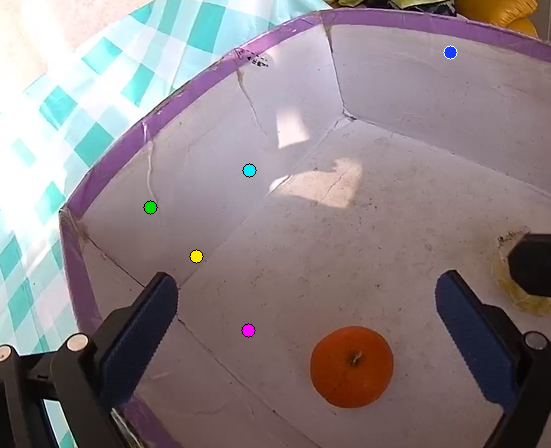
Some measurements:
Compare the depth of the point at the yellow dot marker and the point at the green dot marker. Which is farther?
point at the yellow dot marker
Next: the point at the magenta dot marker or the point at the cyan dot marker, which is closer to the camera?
point at the magenta dot marker
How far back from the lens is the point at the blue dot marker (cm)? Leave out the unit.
17.0
